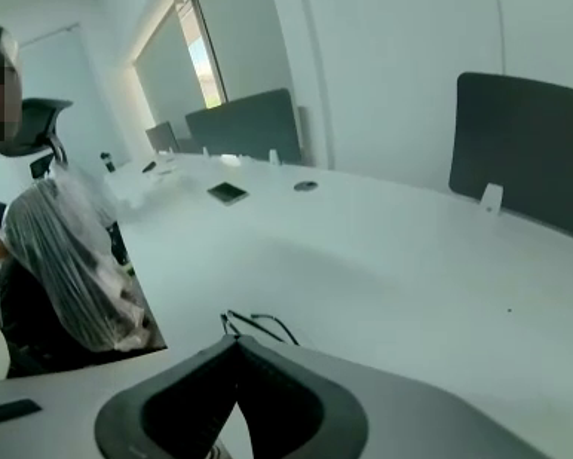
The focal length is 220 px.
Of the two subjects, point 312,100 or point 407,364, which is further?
point 312,100

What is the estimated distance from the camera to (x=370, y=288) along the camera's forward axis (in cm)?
32.1

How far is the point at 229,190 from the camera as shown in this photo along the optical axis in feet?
2.195

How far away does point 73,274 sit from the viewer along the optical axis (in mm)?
467

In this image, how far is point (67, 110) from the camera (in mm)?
1319

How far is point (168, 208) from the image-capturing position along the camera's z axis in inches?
26.15

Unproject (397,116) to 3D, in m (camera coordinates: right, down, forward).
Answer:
(0.297, -0.288, 0.541)

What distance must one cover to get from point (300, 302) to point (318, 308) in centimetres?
2.7

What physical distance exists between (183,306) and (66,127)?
94.43 inches

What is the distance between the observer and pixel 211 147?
107.9cm

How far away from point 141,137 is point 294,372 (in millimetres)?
2627

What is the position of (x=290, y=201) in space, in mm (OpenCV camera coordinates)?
(10, -71, 565)

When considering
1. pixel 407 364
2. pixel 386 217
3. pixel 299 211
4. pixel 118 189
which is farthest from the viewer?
pixel 118 189

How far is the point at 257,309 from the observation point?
1.043ft

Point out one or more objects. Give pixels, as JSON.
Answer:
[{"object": "glasses", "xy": [260, 323]}]

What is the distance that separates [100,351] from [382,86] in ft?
3.949

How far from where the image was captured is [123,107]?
1.721 meters
